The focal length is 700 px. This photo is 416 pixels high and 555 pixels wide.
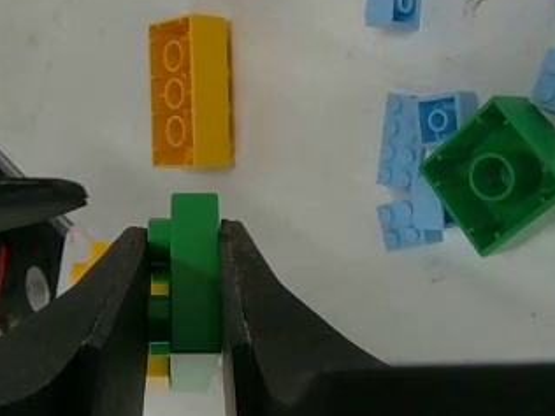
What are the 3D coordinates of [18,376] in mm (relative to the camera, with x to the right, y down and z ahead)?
(-27, 18, 73)

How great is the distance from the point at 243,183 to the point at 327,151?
0.050 m

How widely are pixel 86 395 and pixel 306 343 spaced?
0.028 m

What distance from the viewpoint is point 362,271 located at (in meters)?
0.254

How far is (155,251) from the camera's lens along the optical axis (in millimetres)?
137

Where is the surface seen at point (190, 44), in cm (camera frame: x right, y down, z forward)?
(-3.5, -6.6, 27.4)

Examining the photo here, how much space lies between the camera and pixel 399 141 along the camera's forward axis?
23.4cm

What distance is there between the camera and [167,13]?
321 mm

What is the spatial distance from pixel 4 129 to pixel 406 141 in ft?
1.095

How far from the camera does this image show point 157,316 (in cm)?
13.3

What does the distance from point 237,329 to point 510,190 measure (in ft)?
0.383

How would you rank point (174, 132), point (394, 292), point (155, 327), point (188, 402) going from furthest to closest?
point (188, 402)
point (174, 132)
point (394, 292)
point (155, 327)

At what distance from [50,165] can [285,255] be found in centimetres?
20.6

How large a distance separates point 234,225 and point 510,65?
0.108m

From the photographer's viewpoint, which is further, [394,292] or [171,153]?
[171,153]

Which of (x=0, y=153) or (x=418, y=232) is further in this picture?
(x=0, y=153)

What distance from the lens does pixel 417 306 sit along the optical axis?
0.239m

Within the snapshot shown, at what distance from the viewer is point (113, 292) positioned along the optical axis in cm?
10.4

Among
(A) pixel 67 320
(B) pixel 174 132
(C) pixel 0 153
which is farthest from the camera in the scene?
(C) pixel 0 153

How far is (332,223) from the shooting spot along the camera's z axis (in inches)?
10.30

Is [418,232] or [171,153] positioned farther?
[171,153]

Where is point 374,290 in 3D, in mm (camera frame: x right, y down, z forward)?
(34, 28, 251)

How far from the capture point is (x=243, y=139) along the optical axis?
0.959 feet
